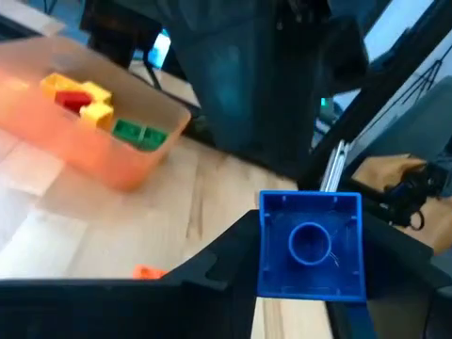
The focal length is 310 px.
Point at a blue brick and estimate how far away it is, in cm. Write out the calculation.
Location: (310, 244)
Endpoints: (311, 299), (314, 191)
Size in the image = sqrt((314 - 311)^2 + (299 - 191)^2) = 108 px
Real size ≈ 3.1 cm
Depth = focal length * real size / size in the image = 310 * 3.1 / 108 = 8.9 cm
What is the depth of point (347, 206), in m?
0.10
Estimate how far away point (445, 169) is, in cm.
57.0
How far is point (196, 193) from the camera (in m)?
0.40
